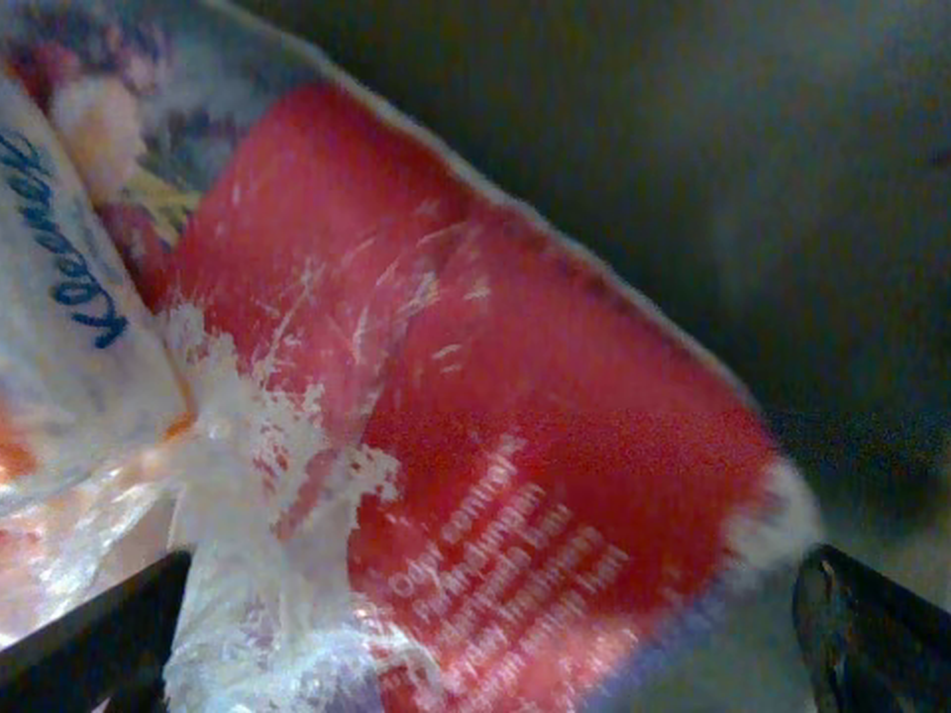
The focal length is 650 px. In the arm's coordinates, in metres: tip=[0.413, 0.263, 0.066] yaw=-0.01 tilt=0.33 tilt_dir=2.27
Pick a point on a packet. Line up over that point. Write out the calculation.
Packet: at (24, 387)
Spot straight below the gripper: (498, 585)
Error right in the image: about -0.040 m
Error up in the image: about 0.037 m
Image right, in the arm's axes = (cos(yaw), sin(yaw)) = (cos(-0.01), sin(-0.01)) = (1.000, -0.010)
Image up, in the arm's axes = (-sin(yaw), cos(yaw)) = (0.010, 1.000)
Move = error right * image right + error up * image up = -0.040 * (1.000, -0.010) + 0.037 * (0.010, 1.000) = (-0.040, 0.037) m
Goal = tip + move = (0.413, 0.263) + (-0.040, 0.037) = (0.373, 0.300) m
Length of the move = sqrt((-0.040)^2 + 0.037^2) = 0.054 m
Lined up before the move (within 0.02 m)? 0.054 >= 0.02, so no
